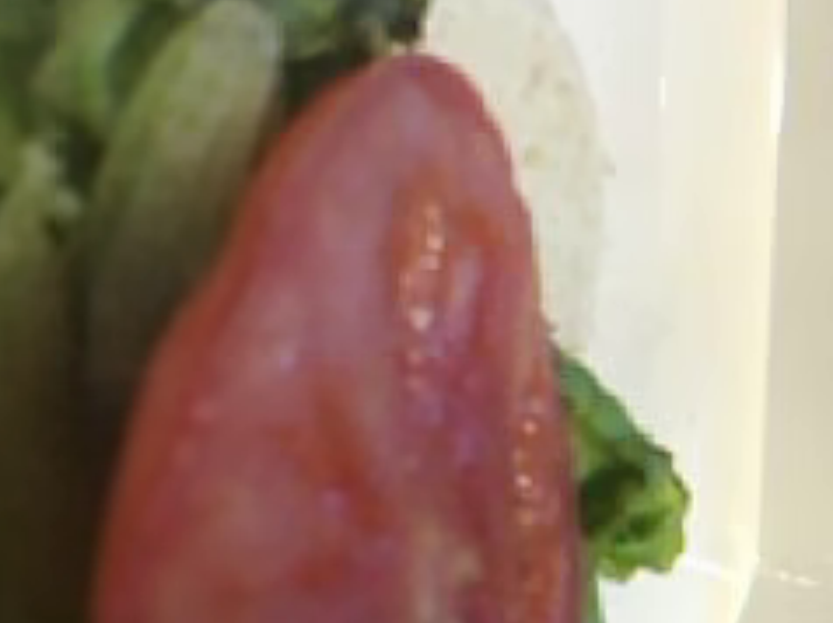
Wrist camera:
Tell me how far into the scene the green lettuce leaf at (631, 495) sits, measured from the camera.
6.1 in

